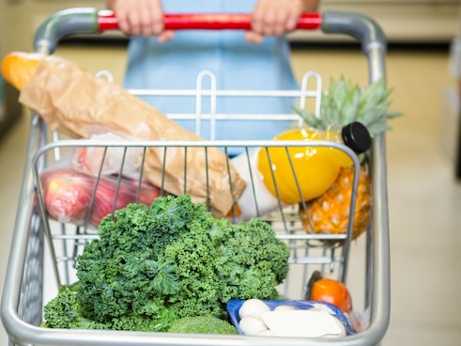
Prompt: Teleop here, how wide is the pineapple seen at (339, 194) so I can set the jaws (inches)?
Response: Close to 5.3 in.

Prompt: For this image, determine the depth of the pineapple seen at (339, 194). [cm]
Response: Depth: 185.8 cm.

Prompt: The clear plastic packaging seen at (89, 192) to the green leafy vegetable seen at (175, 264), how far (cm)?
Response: 26.4 cm

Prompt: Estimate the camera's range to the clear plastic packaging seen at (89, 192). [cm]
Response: The depth is 184.0 cm.

